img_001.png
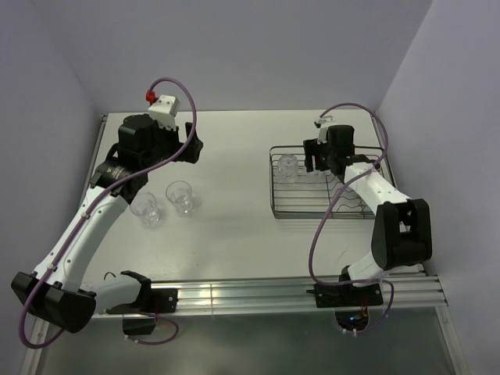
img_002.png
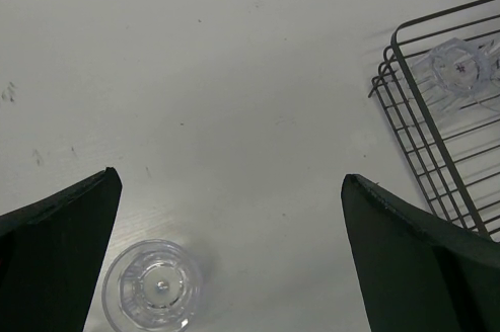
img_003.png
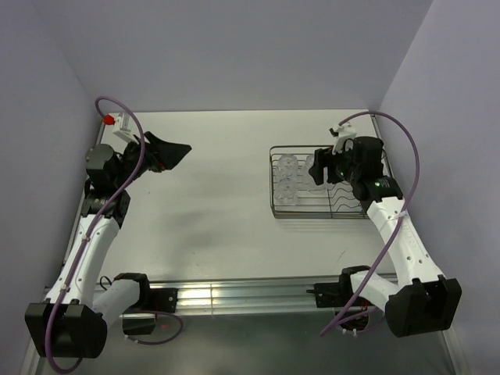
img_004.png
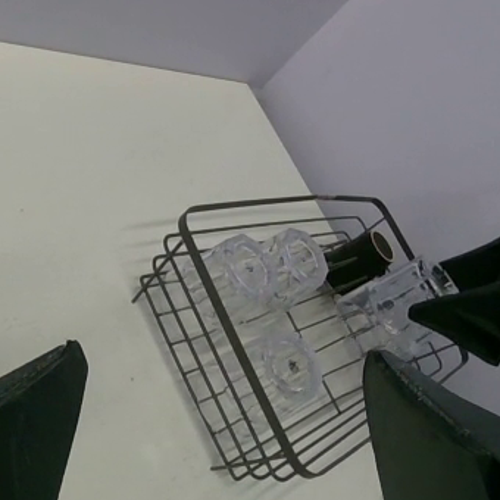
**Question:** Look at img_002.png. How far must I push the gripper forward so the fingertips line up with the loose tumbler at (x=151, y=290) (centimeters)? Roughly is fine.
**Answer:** 5 cm.

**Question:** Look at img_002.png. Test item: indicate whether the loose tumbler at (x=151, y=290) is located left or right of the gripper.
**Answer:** Left.

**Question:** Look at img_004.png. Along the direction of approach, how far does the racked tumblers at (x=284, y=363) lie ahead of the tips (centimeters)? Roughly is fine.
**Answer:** 19 cm.

